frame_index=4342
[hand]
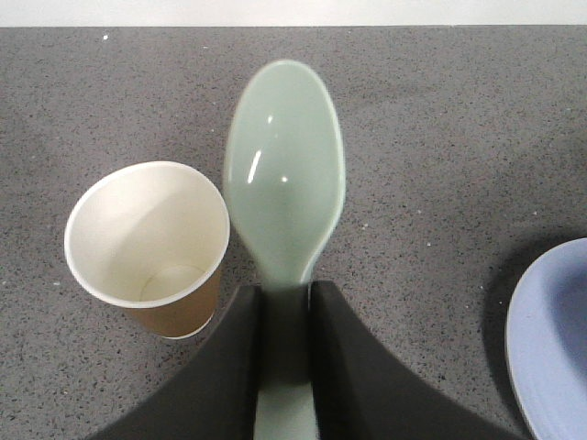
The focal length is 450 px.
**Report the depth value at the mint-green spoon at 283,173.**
~12.2 centimeters

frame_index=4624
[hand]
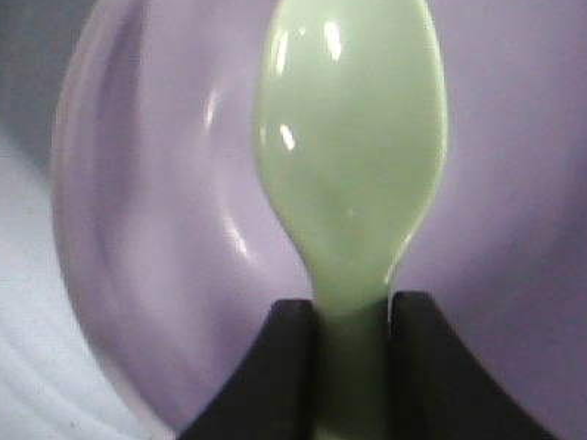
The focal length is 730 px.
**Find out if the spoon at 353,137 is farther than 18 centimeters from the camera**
Nope

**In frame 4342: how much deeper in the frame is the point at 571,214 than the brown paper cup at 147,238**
~10.2 centimeters

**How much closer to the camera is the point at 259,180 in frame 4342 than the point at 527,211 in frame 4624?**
5.0 centimeters

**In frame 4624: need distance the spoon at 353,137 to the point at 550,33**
~7.4 centimeters

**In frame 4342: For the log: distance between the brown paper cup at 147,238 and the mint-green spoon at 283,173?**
~20.1 centimeters

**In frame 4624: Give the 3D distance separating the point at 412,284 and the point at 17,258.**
~9.5 centimeters

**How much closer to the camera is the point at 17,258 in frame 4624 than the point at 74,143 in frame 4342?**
25.2 centimeters

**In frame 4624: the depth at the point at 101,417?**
~18.0 centimeters

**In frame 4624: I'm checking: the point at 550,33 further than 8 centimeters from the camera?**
Yep

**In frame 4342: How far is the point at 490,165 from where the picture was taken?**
~43.3 centimeters

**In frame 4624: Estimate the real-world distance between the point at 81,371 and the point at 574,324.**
~11.2 centimeters

